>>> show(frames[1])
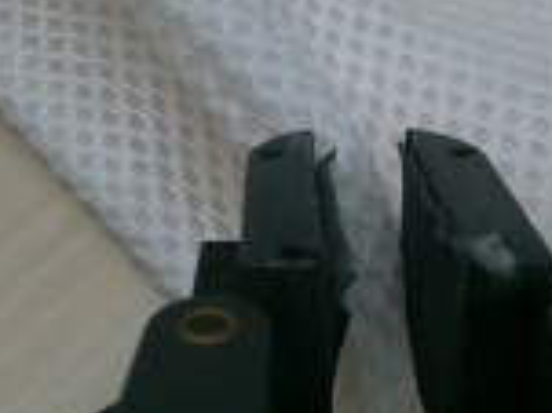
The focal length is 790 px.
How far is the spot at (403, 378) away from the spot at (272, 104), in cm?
4 cm
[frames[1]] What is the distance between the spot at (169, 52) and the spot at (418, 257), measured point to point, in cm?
5 cm
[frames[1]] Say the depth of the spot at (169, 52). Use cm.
12 cm
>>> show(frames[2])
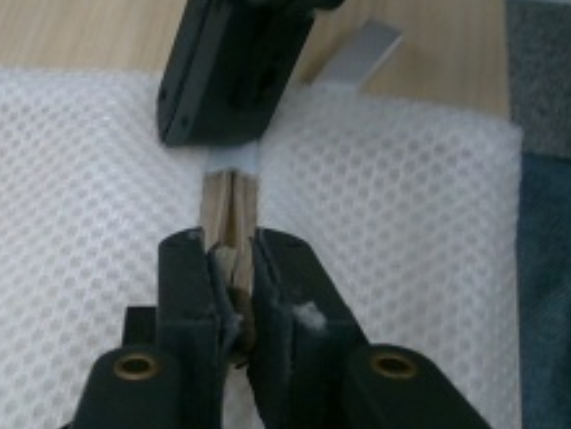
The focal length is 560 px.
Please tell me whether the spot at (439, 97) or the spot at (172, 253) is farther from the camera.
the spot at (439, 97)
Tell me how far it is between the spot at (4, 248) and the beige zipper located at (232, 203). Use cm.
6 cm
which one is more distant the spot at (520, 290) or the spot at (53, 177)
the spot at (520, 290)
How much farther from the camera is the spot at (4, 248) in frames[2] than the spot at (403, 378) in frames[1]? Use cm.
2 cm
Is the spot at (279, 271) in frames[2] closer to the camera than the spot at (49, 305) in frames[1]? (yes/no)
yes
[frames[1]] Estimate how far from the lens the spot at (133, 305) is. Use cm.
13 cm
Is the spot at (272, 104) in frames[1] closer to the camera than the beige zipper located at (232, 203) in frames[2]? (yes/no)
yes
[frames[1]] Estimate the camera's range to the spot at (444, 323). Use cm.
8 cm
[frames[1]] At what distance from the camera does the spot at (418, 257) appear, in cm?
9 cm
